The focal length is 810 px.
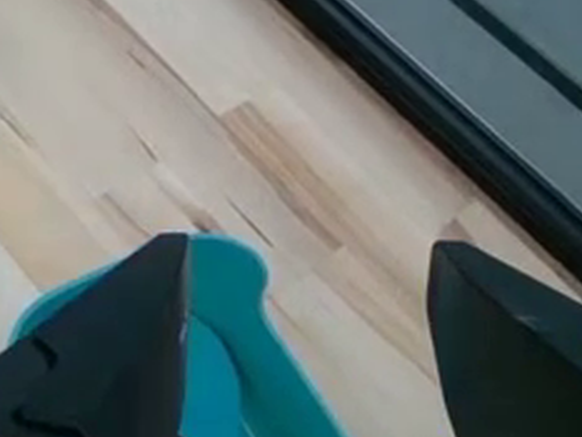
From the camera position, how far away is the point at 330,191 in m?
0.417

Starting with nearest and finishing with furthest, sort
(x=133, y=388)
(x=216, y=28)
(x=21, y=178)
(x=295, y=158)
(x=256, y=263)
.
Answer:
(x=133, y=388) → (x=256, y=263) → (x=21, y=178) → (x=295, y=158) → (x=216, y=28)

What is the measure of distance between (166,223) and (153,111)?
0.067 m

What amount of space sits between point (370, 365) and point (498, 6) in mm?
2043

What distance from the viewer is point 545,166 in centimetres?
192.3

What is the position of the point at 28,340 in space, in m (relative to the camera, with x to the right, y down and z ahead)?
(-0.024, 0.011, 0.074)

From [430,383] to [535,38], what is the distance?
200.3 centimetres

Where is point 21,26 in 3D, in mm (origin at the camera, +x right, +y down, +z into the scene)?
(-140, -99, 405)

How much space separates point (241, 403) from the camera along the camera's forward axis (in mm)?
324

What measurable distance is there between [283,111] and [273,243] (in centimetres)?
8.5

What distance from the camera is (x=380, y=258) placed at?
0.405 metres

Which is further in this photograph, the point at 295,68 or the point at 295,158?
the point at 295,68

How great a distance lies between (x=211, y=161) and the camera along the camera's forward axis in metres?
0.400

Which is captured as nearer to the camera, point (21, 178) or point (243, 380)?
point (243, 380)

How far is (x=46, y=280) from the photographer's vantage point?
1.105 feet

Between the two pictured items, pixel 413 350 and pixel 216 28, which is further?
pixel 216 28

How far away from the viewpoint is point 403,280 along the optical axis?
40.3cm

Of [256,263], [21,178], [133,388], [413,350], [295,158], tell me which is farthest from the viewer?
[295,158]

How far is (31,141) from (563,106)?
1895 millimetres

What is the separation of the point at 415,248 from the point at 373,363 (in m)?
0.071

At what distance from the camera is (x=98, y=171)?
0.375 meters

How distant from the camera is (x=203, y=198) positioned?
38.8 centimetres

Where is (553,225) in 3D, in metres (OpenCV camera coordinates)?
(0.138, 0.003, 0.441)
